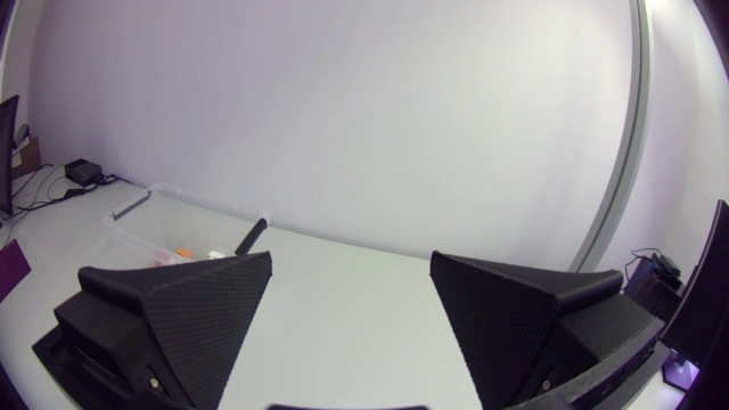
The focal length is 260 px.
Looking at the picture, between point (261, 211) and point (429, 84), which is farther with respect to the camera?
point (429, 84)

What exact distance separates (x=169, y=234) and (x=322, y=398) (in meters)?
0.455

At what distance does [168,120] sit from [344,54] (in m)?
0.575

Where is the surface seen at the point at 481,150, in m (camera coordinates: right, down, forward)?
(0.326, -0.105, 0.603)

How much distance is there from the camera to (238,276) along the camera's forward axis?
0.073 meters

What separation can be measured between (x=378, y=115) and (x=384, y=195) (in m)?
0.205

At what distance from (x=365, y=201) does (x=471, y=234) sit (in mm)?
325

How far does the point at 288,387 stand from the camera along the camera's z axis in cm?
30.3

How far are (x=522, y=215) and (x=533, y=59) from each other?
45.1cm

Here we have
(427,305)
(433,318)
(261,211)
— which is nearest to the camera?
(261,211)

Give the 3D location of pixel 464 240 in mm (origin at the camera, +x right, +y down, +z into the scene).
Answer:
(321, 143, 701)

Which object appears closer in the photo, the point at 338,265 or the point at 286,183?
the point at 338,265

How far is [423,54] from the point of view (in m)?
0.531

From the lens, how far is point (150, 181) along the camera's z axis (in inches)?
28.47

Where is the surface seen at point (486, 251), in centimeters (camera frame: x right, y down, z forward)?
(40.8, 18.2, 71.0)

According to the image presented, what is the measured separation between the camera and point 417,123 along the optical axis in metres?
0.595

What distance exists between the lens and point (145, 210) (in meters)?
0.402

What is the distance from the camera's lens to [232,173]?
684 millimetres

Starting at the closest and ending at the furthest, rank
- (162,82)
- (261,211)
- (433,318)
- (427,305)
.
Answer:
(261,211) < (433,318) < (427,305) < (162,82)

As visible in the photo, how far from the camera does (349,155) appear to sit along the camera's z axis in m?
0.638

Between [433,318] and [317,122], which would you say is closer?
[433,318]

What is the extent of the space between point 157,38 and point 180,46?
0.126 metres

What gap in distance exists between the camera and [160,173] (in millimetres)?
708
